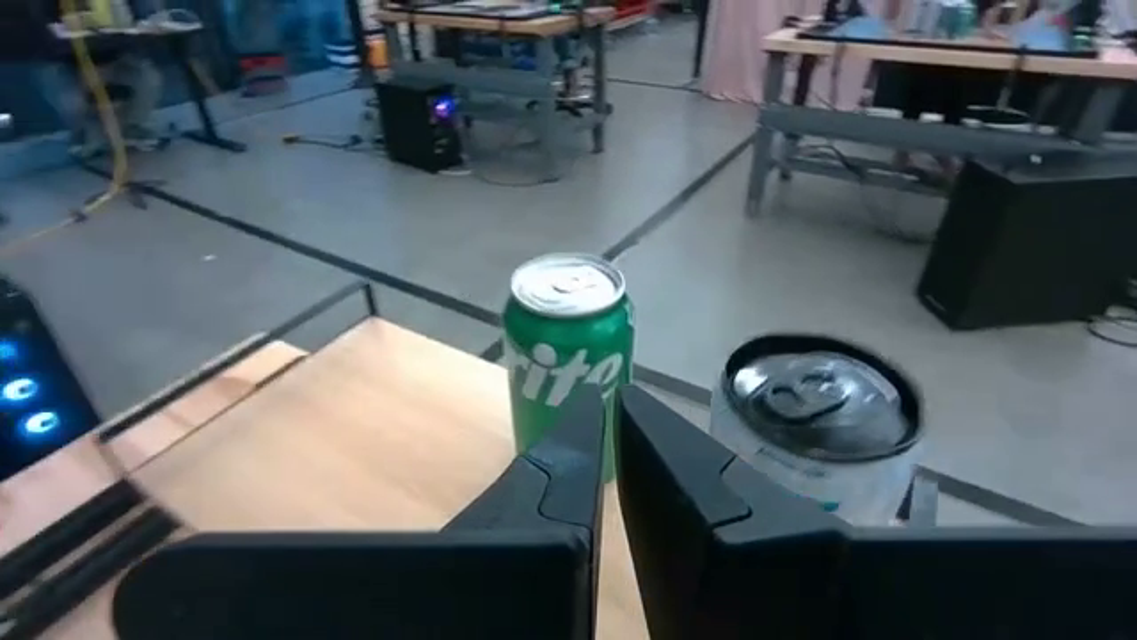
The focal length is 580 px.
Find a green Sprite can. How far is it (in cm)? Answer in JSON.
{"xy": [569, 356], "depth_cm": 26.1}
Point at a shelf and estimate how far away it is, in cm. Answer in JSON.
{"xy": [338, 443], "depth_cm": 35.9}
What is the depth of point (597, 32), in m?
3.200
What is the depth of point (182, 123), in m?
3.991
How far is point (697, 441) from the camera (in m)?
0.079
